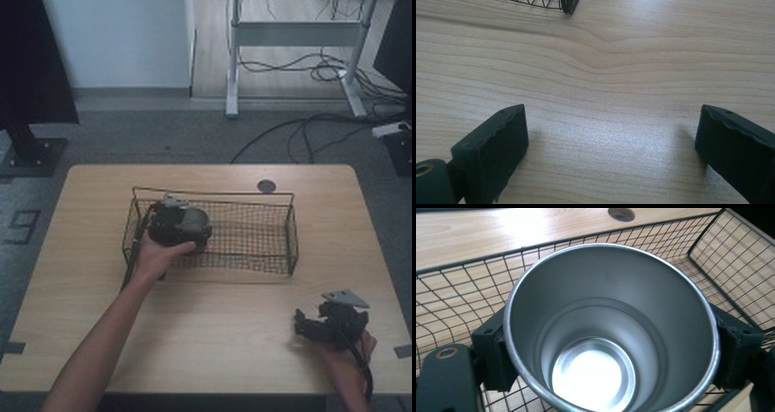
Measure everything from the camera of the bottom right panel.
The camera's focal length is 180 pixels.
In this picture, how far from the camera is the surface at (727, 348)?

2.7 inches

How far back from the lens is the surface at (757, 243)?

13.5 inches

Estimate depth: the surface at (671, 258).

11.0 inches

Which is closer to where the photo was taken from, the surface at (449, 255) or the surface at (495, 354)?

the surface at (495, 354)

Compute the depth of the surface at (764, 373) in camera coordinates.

2.4 inches

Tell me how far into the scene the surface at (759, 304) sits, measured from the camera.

10.1 inches

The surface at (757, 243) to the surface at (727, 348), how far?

15.7 inches

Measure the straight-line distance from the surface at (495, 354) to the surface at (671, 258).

10.9 inches

